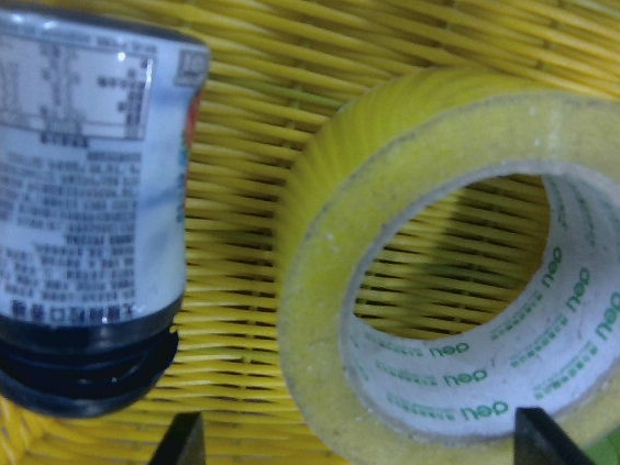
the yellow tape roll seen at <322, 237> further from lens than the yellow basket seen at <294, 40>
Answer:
No
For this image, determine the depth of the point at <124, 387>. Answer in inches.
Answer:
4.8
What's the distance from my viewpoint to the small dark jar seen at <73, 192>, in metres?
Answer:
0.100
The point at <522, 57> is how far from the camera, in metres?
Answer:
0.149
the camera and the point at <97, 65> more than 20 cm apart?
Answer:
No
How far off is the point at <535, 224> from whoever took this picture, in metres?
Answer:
0.171
